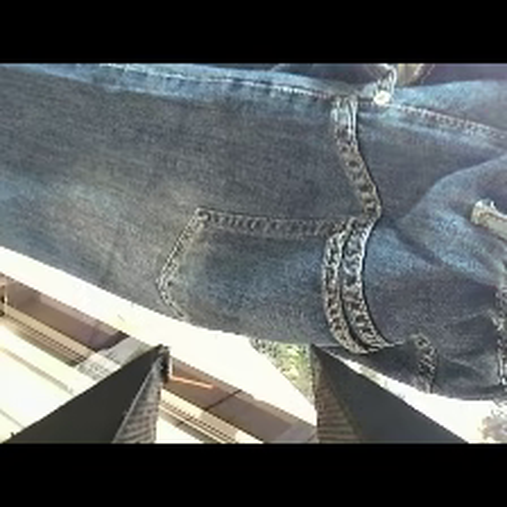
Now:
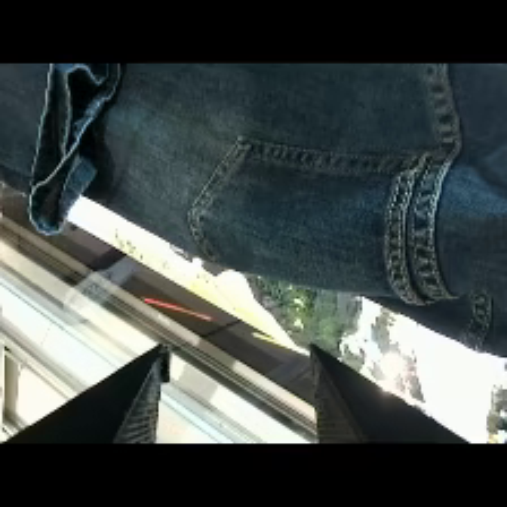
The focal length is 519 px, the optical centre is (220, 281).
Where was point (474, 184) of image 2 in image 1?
[394, 242]
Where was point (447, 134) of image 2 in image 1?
[368, 200]
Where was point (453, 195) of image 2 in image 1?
[375, 254]
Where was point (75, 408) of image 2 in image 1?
on the gripper
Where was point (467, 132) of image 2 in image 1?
[386, 197]
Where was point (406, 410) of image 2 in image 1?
on the gripper
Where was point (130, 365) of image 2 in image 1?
on the gripper
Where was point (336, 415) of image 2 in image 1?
on the gripper
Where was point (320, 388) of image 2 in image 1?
on the gripper
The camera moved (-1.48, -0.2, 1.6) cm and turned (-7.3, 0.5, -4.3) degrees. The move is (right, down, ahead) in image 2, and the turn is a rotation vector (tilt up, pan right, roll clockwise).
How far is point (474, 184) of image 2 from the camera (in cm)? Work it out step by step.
In image 1: (394, 242)
Lens distortion: small
Corrected for the turn = (394, 242) rotated by (7.3, -0.5, 4.3) degrees = (397, 188)
Shift in x = 397 - 474 = -77 px
Pixels from centre = 397 - 220 = 177 px
Depth = (focal length * move right - pixels from centre * move ahead) / shift = (519 * (-1.48) - 177 * 1.6) / (-77) = (-768.12 - 283.2) / (-77) = -1051.32 / (-77) = 13.7 cm
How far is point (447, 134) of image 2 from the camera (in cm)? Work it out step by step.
In image 1: (368, 200)
Lens distortion: small
Corrected for the turn = (368, 200) rotated by (7.3, -0.5, 4.3) degrees = (375, 142)
Shift in x = 375 - 447 = -72 px
Pixels from centre = 375 - 220 = 155 px
Depth = (focal length * move right - pixels from centre * move ahead) / shift = (519 * (-1.48) - 155 * 1.6) / (-72) = (-768.12 - 248) / (-72) = -1016.12 / (-72) = 14.1 cm
